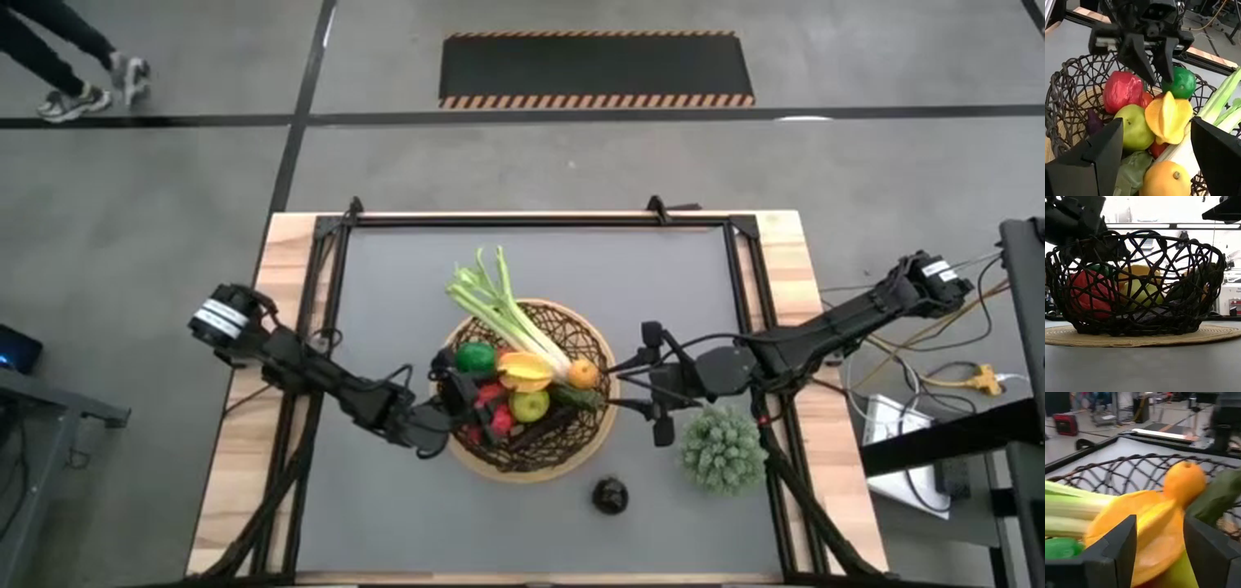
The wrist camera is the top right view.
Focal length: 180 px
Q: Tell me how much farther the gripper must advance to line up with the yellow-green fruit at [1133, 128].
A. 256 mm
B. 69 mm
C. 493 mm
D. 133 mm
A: D.
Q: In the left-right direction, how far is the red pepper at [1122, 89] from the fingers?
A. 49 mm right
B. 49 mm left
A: B.
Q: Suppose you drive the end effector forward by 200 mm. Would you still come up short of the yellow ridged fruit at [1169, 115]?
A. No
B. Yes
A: A.
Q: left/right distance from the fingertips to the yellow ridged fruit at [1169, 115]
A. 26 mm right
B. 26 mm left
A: A.
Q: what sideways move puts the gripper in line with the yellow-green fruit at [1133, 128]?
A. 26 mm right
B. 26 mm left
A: B.
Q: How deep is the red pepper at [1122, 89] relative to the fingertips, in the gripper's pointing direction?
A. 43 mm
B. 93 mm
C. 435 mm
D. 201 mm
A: D.
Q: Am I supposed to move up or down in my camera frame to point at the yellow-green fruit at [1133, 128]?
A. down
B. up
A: A.
